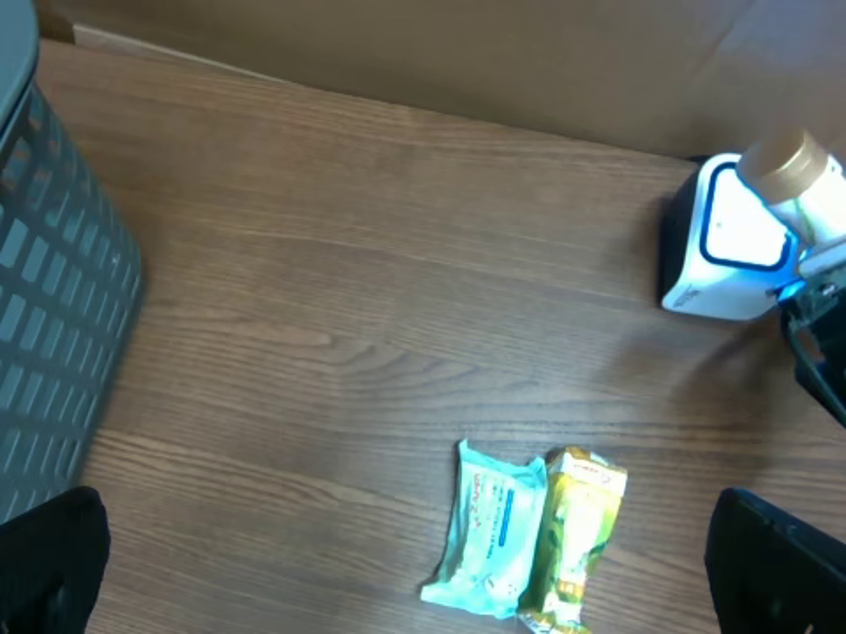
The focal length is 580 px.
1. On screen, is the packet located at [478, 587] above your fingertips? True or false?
False.
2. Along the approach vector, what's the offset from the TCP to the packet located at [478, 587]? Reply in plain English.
Along where the gripper points, the separation between its tips and the packet located at [478, 587] is 226 millimeters.
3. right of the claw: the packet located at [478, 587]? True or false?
True.
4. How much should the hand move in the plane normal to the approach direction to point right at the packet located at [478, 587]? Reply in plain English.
Aligning the claw with the packet located at [478, 587] in the gripper's own frame takes 61 millimeters right and 298 millimeters down.
